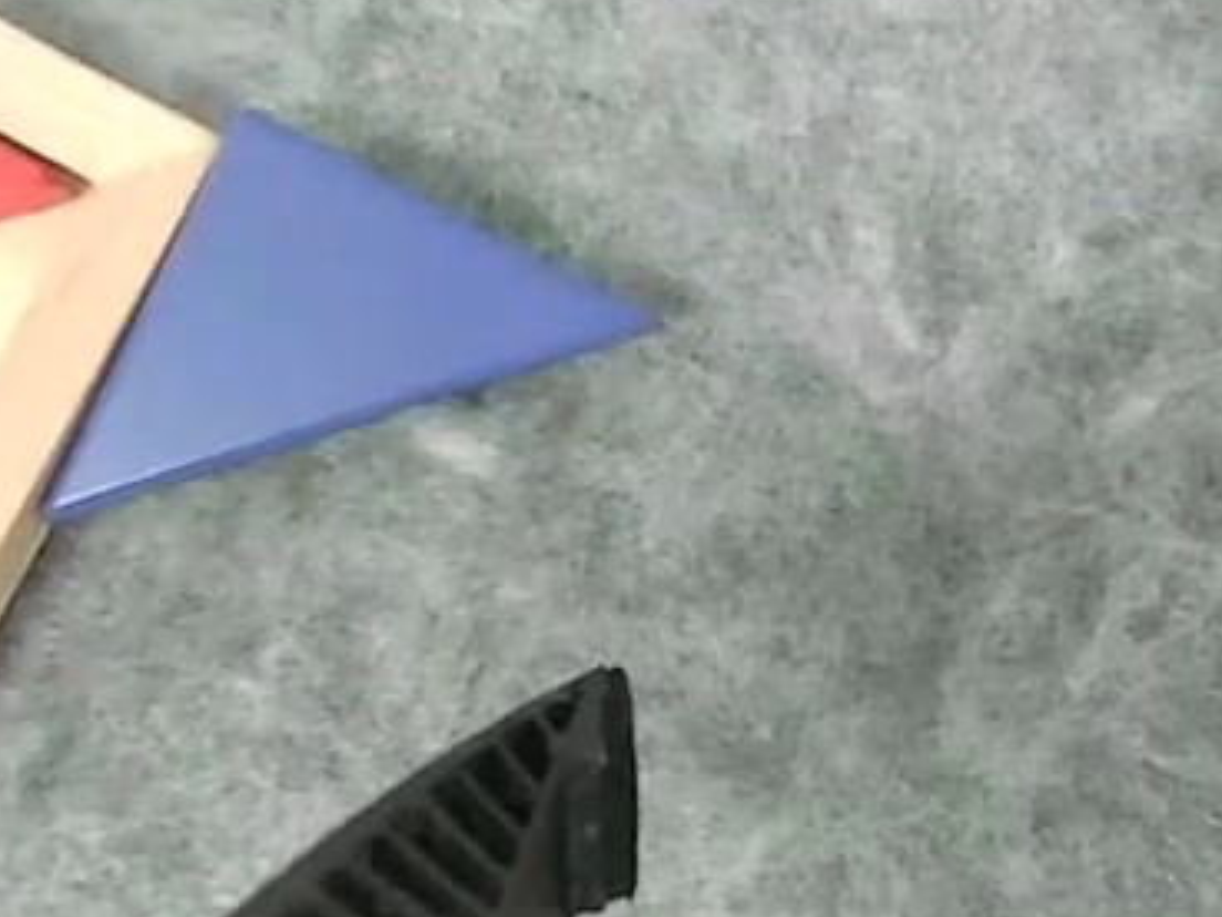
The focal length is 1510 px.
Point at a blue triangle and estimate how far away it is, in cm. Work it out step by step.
Location: (323, 320)
Edge pixels: (254, 112), (354, 425)
Size in the image = √((354 − 254)² + (425 − 112)²) = 329 px
True size ≈ 3.5 cm
Distance from the camera = focal length × true size / size in the image = 1510 × 3.5 / 329 = 16.1 cm
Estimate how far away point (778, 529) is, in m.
0.172
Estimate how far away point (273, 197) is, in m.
0.162
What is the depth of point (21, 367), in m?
0.164
